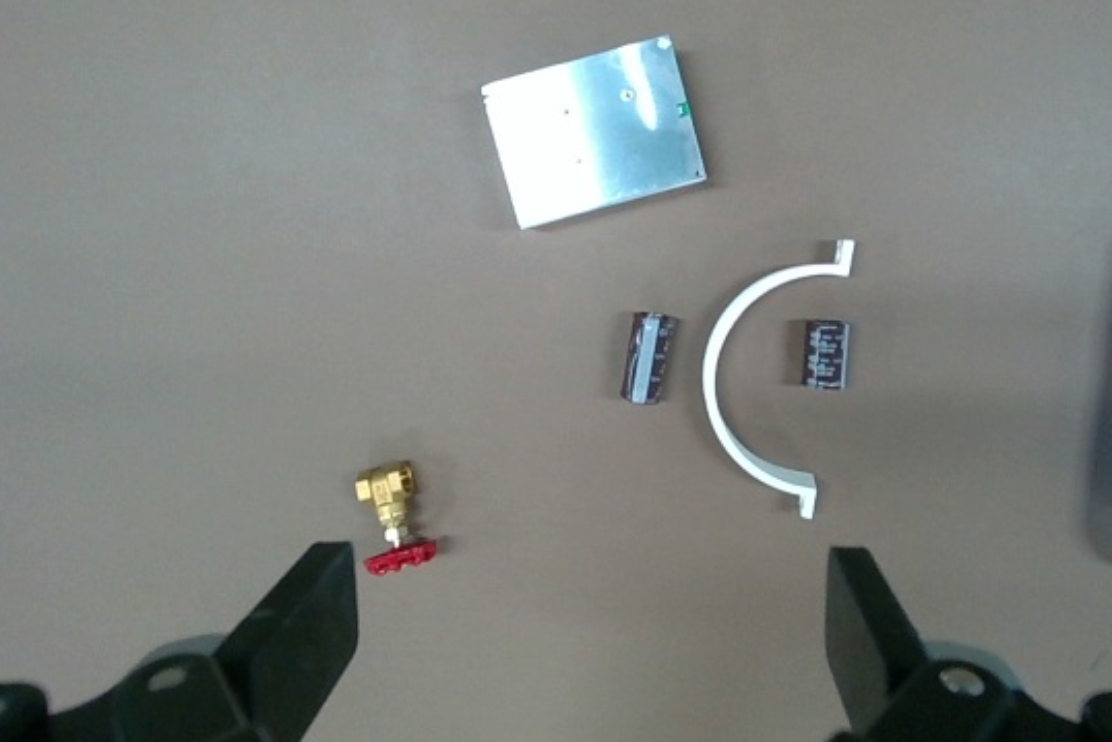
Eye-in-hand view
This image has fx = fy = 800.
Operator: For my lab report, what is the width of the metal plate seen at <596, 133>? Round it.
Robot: Around 13 cm.
